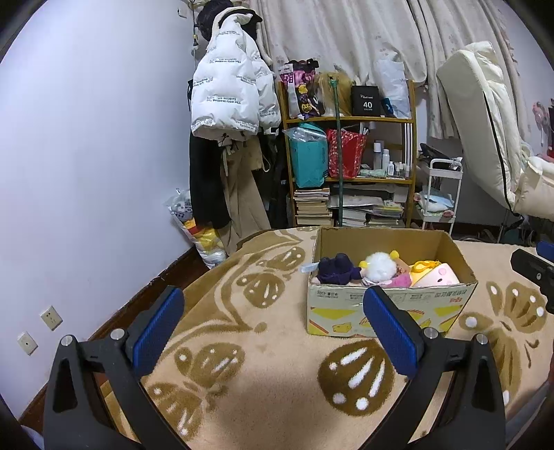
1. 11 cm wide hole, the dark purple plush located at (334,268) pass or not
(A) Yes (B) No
A
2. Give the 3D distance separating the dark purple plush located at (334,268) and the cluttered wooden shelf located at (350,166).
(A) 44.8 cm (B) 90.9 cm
B
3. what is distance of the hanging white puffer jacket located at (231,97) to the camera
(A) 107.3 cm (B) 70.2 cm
B
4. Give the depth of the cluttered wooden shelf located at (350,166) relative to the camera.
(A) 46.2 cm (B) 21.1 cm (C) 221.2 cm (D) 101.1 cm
D
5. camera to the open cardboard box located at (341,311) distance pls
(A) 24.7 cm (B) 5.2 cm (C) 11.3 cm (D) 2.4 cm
A
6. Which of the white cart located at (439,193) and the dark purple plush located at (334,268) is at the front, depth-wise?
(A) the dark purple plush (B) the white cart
A
